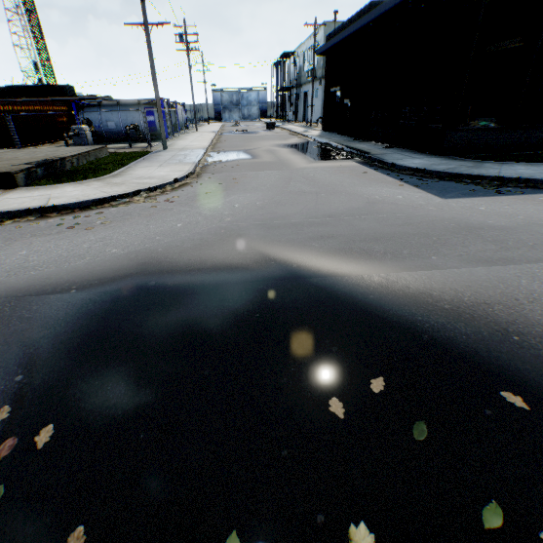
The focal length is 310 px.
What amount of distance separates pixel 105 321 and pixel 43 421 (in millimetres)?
1346

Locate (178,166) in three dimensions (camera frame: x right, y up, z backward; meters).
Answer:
(-3.82, 4.33, -12.69)

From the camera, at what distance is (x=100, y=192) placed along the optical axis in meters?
8.74

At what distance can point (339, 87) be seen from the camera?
24.0 m

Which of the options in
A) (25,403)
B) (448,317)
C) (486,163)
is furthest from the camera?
(486,163)

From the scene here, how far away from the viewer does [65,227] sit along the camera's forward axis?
21.9 ft

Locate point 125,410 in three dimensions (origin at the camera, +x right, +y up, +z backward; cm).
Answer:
(-121, -115, -251)

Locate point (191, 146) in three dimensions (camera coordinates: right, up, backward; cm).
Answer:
(-511, 793, -1966)

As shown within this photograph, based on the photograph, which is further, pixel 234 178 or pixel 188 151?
pixel 188 151

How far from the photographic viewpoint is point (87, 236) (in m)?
6.16

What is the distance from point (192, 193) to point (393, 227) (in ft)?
19.0

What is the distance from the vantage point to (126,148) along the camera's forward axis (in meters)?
18.3

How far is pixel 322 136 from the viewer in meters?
23.3

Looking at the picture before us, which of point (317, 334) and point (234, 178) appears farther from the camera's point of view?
point (234, 178)

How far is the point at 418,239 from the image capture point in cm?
573

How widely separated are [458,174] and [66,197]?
11.6 metres

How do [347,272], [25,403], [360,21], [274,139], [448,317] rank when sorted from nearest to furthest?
[25,403] → [448,317] → [347,272] → [360,21] → [274,139]

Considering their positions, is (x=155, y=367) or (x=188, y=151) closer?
(x=155, y=367)

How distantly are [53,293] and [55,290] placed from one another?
0.36 feet

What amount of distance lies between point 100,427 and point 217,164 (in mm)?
13366

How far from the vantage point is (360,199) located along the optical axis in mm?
8242

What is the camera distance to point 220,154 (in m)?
17.3

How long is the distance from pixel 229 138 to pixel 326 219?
22878 millimetres
